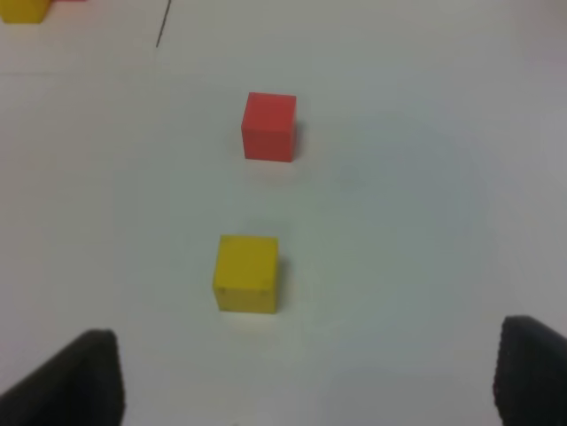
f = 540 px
In this wrist-cam shot, is the yellow cube at 247,273 on the left or the right side of the fingers? left
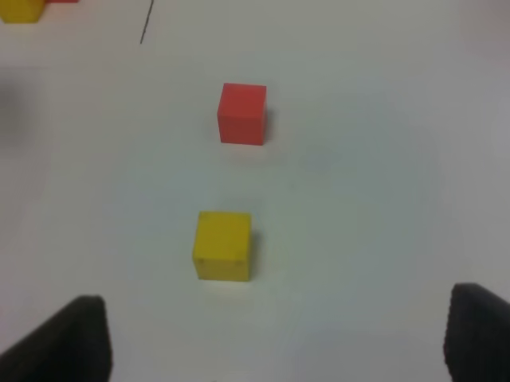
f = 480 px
In this wrist-cam shot, is the yellow block at 223,246 on the left or the right side of the fingers? left
